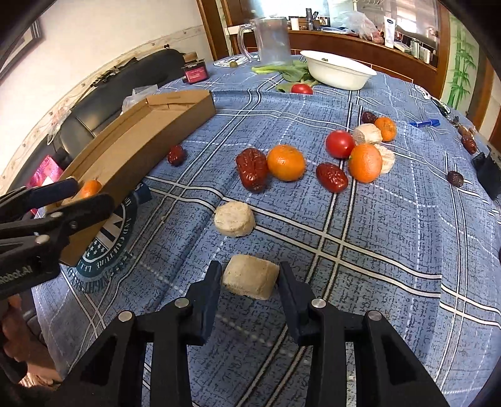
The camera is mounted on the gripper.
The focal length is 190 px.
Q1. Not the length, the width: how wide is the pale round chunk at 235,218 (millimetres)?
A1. I'd estimate 29 millimetres.

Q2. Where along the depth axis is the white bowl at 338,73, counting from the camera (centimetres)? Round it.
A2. The white bowl at 338,73 sits about 23 centimetres away.

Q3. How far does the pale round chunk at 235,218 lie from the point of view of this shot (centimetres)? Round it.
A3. It's about 14 centimetres away.

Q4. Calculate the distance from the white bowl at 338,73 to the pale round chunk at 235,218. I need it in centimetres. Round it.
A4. The distance is about 31 centimetres.

